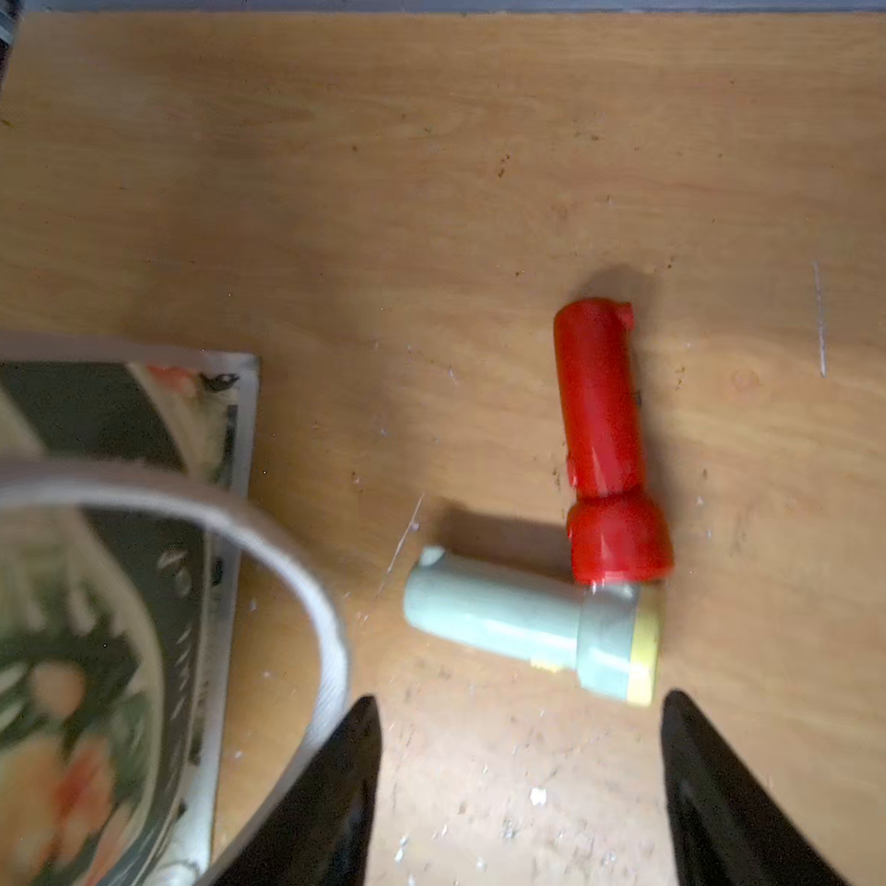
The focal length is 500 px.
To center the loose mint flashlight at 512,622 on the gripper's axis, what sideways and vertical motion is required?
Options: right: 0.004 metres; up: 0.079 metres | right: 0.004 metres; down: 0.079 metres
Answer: right: 0.004 metres; down: 0.079 metres
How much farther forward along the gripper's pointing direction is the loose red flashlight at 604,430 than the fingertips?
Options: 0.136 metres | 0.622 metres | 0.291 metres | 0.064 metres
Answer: 0.136 metres
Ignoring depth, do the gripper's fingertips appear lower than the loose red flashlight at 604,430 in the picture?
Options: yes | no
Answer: yes
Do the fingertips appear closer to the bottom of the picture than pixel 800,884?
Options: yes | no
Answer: no
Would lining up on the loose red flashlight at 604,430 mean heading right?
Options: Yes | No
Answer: Yes
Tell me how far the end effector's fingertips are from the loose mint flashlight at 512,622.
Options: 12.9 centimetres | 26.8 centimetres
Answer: 12.9 centimetres
